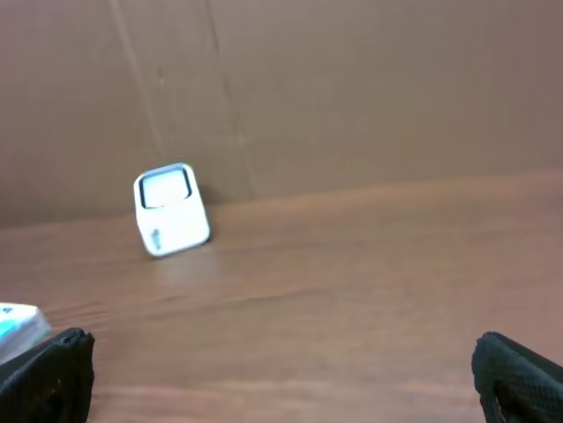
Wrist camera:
Query: Please tell me the depth of the spot at pixel <224, 87> as seen from the camera. Reply in plain English.
Result: Roughly 58.2 centimeters.
Query: Tell me the distance from the viewpoint to the spot at pixel <233, 113>. Reply in plain English.
Result: 60.0 centimeters or so.
Query: the depth at the spot at pixel <293, 255>? Reply in plain English.
Result: Maybe 47.3 centimeters.
Query: Is the spot at pixel <555, 148> nearer the camera than the spot at pixel <517, 249>, or is it the reverse? Reply in plain English.
Result: The closer one is the spot at pixel <517, 249>.
Query: Is the camera closer to the spot at pixel <540, 168> than to the spot at pixel <87, 376>?
Result: no
Query: What is the Euclidean distance between the spot at pixel <517, 249> and the spot at pixel <293, 255>? Reply in plain English.
Result: About 24.9 centimeters apart.
Query: Distance between the spot at pixel <555, 148> and the spot at pixel <233, 113> please
Reply in plain English.
Result: Best guess: 48.5 centimeters.
